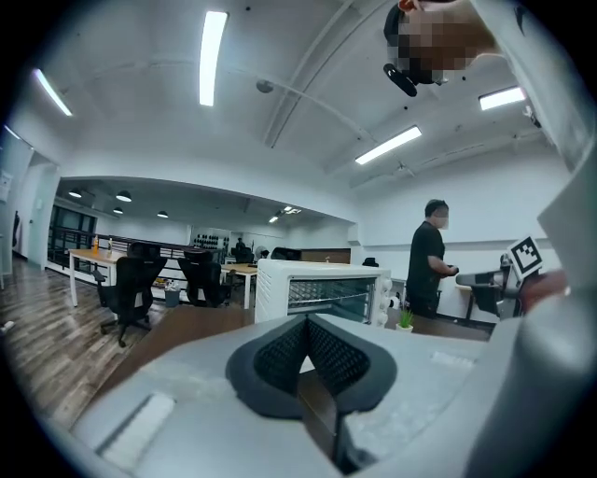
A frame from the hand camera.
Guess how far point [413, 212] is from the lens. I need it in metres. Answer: Approx. 2.497 m
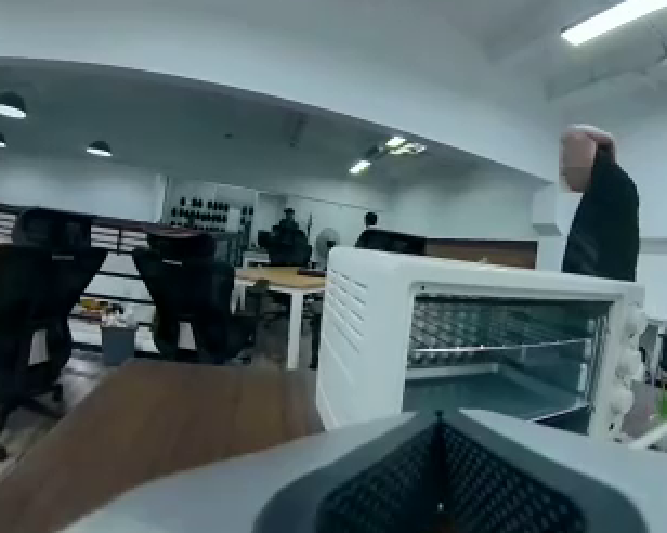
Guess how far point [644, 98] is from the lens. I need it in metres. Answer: Approx. 2.007 m
